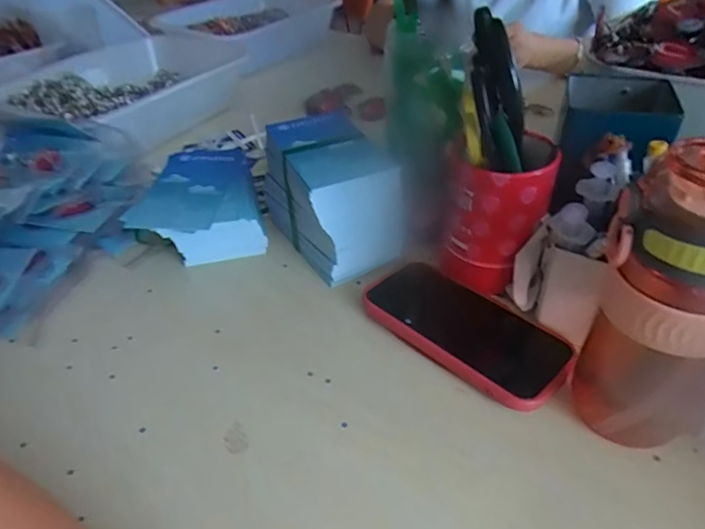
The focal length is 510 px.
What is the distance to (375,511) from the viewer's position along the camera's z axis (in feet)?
1.016

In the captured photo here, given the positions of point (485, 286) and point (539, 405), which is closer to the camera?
point (539, 405)

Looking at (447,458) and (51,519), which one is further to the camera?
(447,458)

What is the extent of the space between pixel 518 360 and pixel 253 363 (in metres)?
0.236

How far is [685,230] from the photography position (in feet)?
0.816

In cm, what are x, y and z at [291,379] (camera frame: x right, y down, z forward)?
(-4.7, 8.9, 39.5)

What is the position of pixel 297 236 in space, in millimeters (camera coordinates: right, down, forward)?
(-55, -28, 509)

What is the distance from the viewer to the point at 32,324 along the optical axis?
44.4 cm

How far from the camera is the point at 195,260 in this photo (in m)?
0.502

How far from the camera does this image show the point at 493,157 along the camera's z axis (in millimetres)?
383

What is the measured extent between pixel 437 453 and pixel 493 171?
20.9 cm

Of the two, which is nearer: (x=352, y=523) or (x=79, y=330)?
(x=352, y=523)

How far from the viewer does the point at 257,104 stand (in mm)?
946

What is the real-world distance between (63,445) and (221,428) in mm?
107

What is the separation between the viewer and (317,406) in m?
0.375

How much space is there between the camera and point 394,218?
46.5 centimetres

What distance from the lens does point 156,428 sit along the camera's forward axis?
0.368 meters

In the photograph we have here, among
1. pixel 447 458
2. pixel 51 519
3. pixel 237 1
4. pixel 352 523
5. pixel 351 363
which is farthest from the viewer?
pixel 237 1

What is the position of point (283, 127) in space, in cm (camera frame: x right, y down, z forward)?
(-6.6, -13.1, 49.0)

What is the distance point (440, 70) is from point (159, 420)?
1.163 feet

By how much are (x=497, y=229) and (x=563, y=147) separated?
3.46 inches

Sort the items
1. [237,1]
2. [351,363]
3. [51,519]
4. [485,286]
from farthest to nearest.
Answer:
1. [237,1]
2. [485,286]
3. [351,363]
4. [51,519]

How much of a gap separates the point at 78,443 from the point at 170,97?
0.451 m
